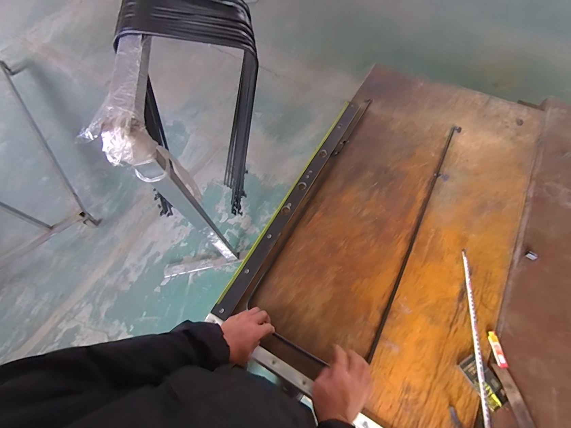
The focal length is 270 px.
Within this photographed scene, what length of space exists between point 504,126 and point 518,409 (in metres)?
0.865

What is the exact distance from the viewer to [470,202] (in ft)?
2.685

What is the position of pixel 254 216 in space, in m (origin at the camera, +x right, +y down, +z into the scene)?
(-0.195, 0.018, 1.675)

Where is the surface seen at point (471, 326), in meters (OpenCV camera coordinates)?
(0.457, 0.278, 0.656)

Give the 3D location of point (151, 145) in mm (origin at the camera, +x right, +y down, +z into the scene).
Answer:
(-263, -135, 525)

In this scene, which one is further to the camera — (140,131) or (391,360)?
(391,360)

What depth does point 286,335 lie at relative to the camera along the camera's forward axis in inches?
26.70

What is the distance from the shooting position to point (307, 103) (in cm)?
211.3

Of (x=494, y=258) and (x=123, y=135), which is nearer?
(x=123, y=135)

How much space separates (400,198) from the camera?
0.830 meters

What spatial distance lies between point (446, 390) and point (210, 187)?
1.531 meters

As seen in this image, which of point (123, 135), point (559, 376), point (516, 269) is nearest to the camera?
point (123, 135)

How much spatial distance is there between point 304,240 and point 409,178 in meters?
0.403

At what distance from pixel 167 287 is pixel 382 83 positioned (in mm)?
1447

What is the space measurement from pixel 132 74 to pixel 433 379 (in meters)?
0.934

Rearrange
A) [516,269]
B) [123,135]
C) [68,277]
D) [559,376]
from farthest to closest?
[68,277]
[516,269]
[559,376]
[123,135]

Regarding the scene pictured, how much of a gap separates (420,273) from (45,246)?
1.943 metres

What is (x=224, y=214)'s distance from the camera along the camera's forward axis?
1655 millimetres

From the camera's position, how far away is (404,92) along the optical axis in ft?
3.409

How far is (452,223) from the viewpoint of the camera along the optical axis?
0.788 metres

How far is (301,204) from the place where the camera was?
2.729ft

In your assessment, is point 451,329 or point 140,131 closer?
point 140,131

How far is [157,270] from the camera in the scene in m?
1.509
